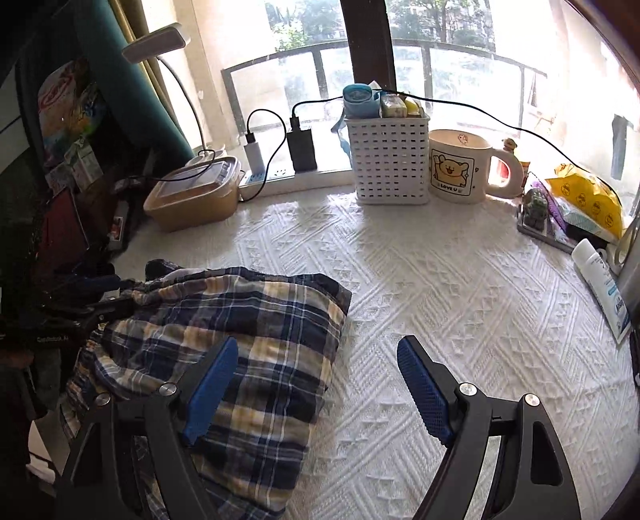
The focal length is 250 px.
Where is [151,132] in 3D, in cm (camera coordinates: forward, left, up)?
(32.9, 31.7, 27.0)

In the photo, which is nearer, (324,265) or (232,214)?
(324,265)

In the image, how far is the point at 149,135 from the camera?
0.333 m

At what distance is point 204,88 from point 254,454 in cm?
219.1

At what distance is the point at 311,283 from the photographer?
18.4cm

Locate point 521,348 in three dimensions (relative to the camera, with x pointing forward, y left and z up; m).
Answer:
(0.138, -0.160, -0.058)

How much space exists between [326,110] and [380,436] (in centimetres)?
192.7

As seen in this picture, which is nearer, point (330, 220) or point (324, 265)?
point (324, 265)

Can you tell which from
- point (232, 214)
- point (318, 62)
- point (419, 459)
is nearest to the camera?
point (419, 459)

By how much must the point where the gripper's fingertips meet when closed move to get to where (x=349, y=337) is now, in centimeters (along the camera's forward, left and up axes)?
(5.5, -2.3, -1.2)

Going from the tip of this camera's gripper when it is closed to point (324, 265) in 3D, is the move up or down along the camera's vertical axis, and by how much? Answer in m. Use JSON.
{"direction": "up", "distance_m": 0.046}

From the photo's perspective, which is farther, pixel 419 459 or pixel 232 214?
pixel 232 214

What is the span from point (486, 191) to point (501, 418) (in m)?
0.315

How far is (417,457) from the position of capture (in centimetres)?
11.3

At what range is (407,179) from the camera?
10.45 inches

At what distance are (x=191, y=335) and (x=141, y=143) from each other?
1.481 feet

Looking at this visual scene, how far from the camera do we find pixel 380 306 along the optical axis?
19.8 centimetres

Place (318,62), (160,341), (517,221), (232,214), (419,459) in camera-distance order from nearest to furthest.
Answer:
(419,459) < (160,341) < (517,221) < (232,214) < (318,62)

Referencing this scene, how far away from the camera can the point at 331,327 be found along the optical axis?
0.164 metres

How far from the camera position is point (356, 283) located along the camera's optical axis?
0.723 feet

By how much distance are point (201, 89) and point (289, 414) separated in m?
2.182

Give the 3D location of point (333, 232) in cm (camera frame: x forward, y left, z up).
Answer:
(27.7, -1.7, 4.8)

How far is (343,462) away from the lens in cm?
12.1

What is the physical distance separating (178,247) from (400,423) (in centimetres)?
34.5

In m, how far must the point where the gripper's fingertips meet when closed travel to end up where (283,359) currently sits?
0.029

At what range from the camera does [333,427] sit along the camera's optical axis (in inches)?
5.46

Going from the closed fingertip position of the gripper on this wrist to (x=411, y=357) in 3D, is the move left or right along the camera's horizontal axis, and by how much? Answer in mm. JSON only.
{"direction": "right", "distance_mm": 39}
